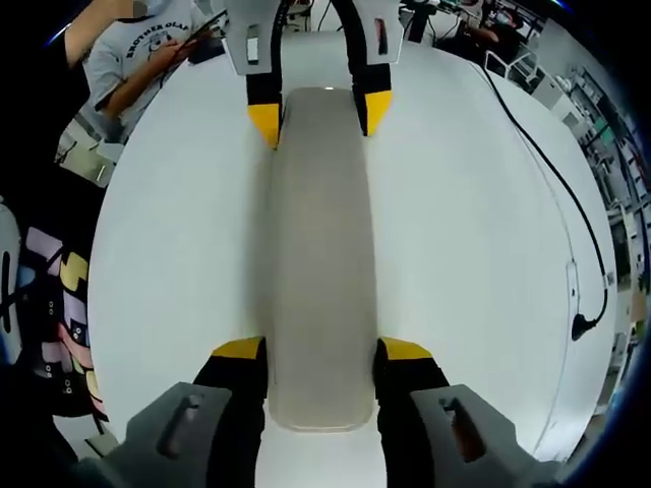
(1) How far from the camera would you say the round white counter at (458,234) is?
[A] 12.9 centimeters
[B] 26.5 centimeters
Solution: A
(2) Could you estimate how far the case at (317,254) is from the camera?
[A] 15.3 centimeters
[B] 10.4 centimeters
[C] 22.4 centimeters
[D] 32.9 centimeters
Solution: B
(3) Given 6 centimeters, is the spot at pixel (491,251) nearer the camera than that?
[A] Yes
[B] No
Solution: B
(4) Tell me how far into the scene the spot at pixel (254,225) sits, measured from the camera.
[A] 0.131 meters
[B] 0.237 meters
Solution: A
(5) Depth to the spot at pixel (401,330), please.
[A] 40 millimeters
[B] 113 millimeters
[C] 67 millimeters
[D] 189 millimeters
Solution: B
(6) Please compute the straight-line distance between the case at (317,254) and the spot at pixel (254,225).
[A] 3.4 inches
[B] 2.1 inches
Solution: B
